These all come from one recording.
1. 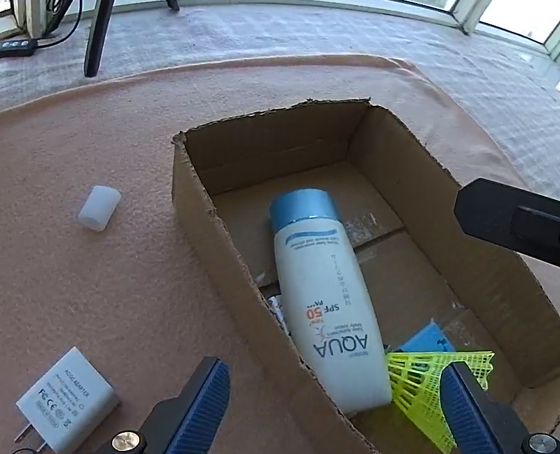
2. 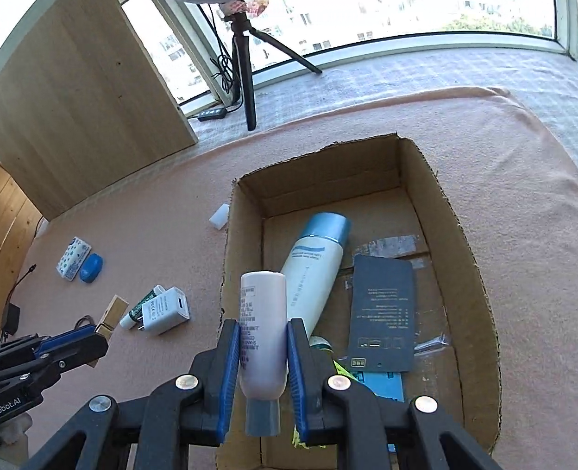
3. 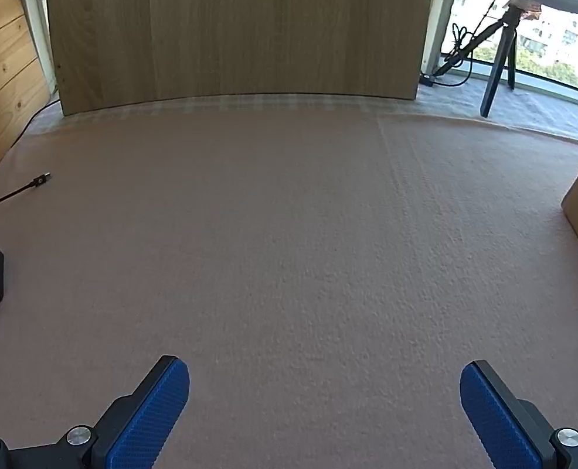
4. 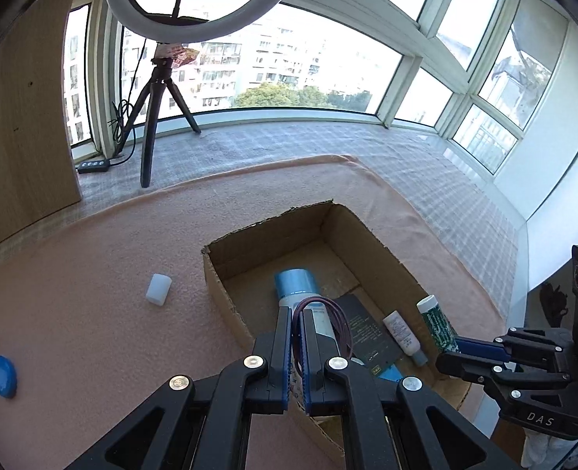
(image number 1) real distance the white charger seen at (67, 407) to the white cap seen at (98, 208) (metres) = 0.128
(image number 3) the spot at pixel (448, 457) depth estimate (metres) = 0.191
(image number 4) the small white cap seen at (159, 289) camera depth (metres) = 0.211
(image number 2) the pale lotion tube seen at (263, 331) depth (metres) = 0.109
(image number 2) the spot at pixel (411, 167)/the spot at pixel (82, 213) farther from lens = spot at pixel (82, 213)
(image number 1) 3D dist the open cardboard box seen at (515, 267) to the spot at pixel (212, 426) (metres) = 0.225
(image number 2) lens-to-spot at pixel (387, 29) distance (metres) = 0.449
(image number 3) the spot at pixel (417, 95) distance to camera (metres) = 0.508
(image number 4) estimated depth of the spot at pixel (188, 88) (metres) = 0.413
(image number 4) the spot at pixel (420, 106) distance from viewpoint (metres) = 0.955
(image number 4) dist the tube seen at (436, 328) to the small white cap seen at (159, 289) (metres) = 0.247
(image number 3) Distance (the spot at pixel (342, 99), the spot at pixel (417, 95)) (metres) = 0.131
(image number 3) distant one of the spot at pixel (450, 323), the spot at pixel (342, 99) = spot at pixel (342, 99)
